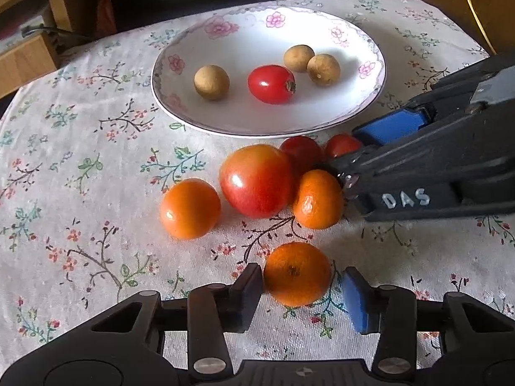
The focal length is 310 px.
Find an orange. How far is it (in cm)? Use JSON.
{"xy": [296, 272], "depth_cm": 14.1}
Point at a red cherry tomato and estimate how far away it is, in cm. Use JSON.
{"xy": [271, 84], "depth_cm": 20.8}
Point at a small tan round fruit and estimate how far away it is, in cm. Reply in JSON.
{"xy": [210, 80], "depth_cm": 20.9}
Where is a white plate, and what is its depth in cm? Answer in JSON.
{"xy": [245, 39], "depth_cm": 26.7}
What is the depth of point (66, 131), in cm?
21.2
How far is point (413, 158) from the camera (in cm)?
10.8
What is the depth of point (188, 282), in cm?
16.2
